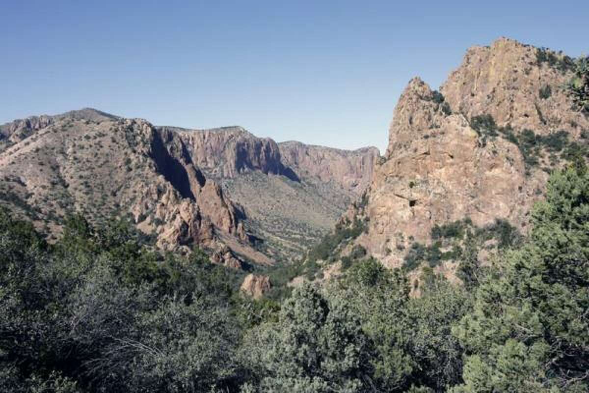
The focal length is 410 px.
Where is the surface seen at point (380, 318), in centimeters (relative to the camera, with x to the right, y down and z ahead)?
(604, 857, 2906)

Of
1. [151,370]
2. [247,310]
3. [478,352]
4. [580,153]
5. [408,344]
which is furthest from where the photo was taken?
[580,153]

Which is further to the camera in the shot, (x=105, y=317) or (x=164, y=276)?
(x=164, y=276)

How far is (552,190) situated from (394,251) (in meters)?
59.2

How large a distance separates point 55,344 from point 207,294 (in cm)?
3474

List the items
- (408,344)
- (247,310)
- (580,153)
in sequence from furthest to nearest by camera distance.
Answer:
(580,153), (247,310), (408,344)

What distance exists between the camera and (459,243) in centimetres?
7200

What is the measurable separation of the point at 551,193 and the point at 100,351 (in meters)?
22.6

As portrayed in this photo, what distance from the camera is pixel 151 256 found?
177 ft

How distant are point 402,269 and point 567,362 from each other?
170 ft

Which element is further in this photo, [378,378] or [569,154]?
[569,154]

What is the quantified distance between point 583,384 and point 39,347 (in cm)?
2238

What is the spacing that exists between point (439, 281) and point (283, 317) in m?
38.6

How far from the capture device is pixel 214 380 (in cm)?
1827

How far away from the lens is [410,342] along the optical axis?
28031mm

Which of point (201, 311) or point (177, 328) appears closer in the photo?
point (177, 328)

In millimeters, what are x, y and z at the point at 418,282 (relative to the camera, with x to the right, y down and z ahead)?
(19883, 13819, 66062)

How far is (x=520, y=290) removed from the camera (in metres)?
20.0

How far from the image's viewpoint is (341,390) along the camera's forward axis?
18.3 meters

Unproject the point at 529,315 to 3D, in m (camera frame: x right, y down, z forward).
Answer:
(10.85, 5.49, 18.98)

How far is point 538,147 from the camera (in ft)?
260

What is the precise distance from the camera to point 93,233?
189ft

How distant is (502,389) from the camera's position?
17734 mm
